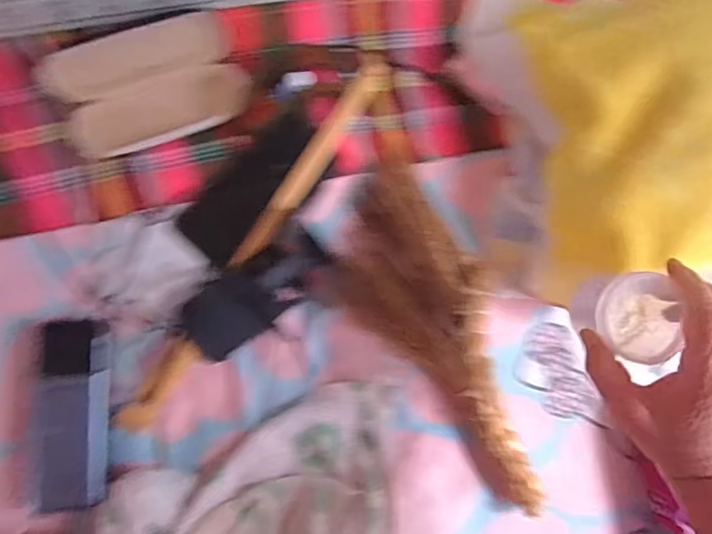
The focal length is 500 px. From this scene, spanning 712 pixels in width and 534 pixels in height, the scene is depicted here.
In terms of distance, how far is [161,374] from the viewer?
0.47 m

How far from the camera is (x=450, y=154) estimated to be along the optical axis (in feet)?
1.76

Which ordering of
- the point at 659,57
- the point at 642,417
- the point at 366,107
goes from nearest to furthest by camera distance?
1. the point at 642,417
2. the point at 659,57
3. the point at 366,107

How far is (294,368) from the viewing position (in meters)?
0.49

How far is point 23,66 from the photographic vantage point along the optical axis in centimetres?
46.3

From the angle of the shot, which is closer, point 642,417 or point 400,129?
point 642,417

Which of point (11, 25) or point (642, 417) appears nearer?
point (642, 417)

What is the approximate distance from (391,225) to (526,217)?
5.69 inches

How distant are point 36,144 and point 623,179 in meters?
0.54

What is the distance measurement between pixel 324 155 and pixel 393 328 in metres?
0.19

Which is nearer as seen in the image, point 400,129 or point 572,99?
point 572,99

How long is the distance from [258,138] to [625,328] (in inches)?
14.85

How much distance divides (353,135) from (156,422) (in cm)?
33.6

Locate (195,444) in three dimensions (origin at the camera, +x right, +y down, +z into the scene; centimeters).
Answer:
(-14.8, 16.4, 47.2)

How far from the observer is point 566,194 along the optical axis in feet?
1.56

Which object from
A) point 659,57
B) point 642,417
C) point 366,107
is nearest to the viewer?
point 642,417

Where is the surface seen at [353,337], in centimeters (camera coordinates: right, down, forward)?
(-0.2, 6.9, 49.1)

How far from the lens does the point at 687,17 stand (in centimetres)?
42.6

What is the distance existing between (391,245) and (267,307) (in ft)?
0.45

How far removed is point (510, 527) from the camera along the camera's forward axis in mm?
507

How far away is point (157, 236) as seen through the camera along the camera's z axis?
0.49 meters

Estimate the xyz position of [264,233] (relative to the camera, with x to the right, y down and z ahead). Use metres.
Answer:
(-0.090, -0.033, 0.499)

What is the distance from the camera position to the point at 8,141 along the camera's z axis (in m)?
0.47
